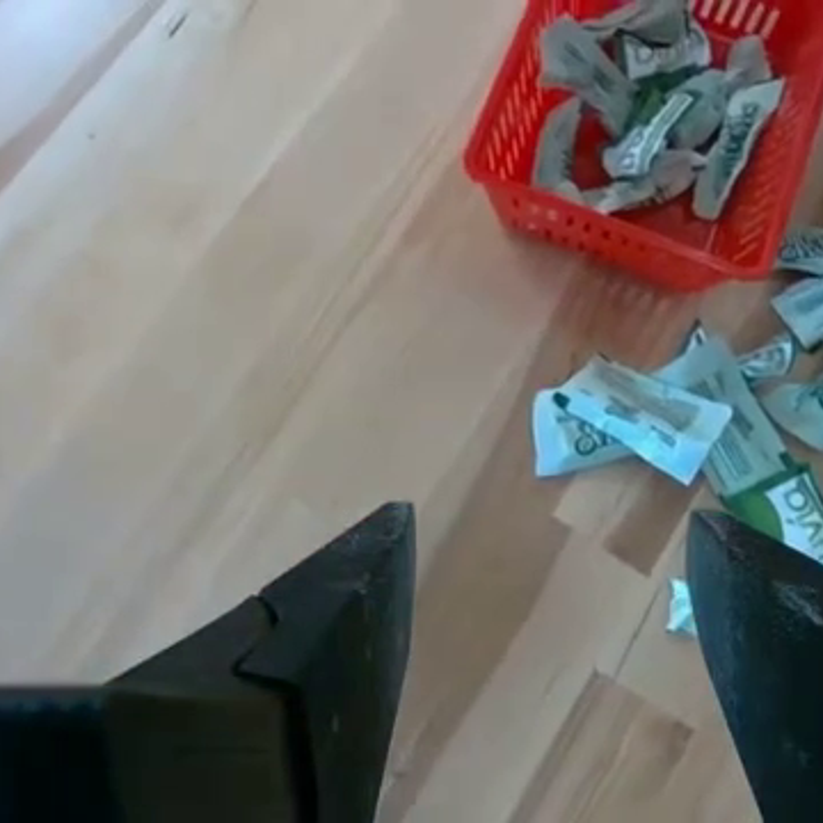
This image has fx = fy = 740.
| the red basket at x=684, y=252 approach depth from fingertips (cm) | 16.2 |
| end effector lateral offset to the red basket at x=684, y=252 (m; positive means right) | 0.054 |
